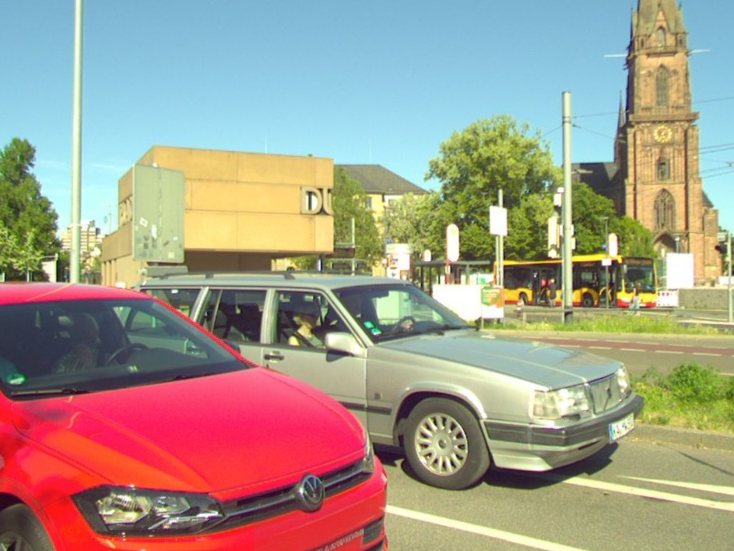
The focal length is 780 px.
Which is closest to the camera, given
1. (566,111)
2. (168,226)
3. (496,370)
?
(496,370)

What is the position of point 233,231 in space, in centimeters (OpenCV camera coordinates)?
(-648, -208, 3706)

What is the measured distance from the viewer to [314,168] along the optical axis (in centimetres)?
3891

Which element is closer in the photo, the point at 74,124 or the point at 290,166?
the point at 74,124

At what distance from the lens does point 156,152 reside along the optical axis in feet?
117

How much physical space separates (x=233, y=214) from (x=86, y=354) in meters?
33.1

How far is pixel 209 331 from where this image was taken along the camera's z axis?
442cm

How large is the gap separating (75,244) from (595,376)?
38.2 feet

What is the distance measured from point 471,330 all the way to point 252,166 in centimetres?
3227

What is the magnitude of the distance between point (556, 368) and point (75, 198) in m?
11.6

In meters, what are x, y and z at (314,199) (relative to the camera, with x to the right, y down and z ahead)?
(-2.74, -3.73, 39.23)

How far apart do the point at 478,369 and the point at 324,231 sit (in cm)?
3412

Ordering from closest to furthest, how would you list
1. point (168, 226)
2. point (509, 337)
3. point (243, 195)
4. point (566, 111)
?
point (509, 337), point (168, 226), point (566, 111), point (243, 195)

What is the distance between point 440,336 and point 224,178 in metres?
32.2

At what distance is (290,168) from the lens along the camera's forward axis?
3835 cm

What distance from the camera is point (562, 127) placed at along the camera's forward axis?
24.7 meters

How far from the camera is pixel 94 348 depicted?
15.1 ft

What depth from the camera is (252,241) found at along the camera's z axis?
1476 inches

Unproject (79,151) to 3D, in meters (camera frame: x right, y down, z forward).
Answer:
(-5.51, -2.30, 14.50)

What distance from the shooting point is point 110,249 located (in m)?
50.2

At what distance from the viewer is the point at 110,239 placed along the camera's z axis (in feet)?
164

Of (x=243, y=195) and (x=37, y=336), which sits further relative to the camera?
(x=243, y=195)

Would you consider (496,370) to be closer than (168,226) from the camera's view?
Yes
